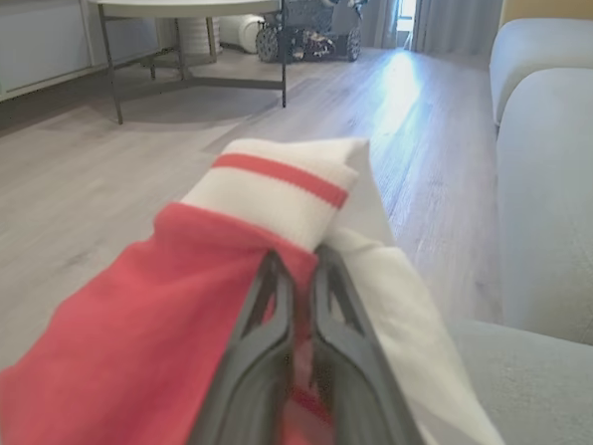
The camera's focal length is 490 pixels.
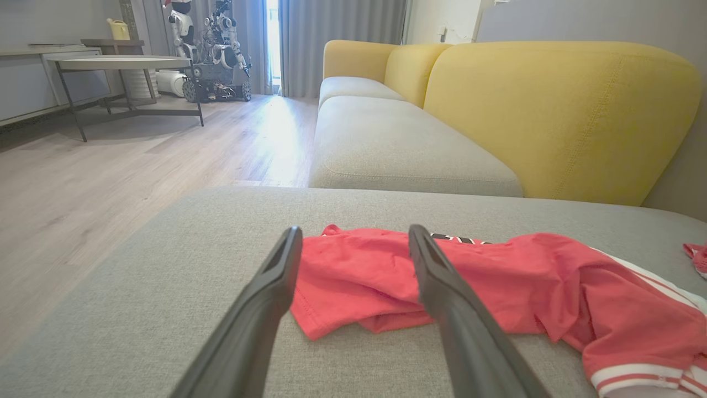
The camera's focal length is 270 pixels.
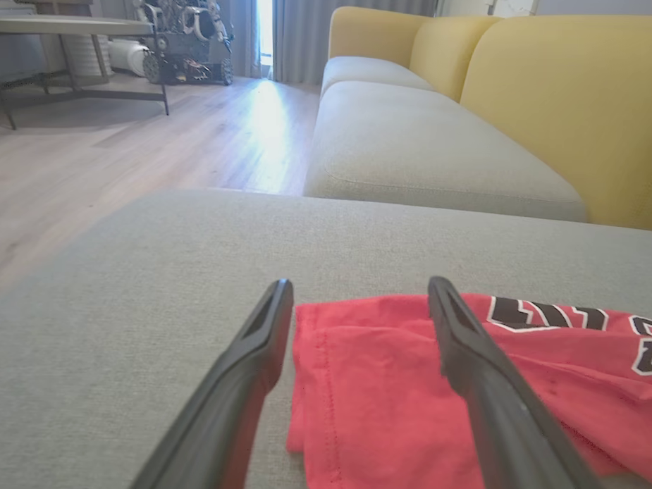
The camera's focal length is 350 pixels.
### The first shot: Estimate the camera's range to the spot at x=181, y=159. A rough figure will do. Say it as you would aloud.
one hundred sixty-seven centimetres

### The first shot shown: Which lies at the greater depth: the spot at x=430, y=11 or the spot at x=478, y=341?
the spot at x=430, y=11

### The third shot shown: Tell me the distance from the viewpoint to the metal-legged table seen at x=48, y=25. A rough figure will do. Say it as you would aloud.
one hundred fifty-nine centimetres

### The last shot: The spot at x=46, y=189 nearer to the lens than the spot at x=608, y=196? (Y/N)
N

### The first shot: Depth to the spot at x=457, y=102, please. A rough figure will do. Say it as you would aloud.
two hundred thirty-two centimetres

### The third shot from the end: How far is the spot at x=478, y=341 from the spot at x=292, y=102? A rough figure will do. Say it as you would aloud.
two hundred two centimetres

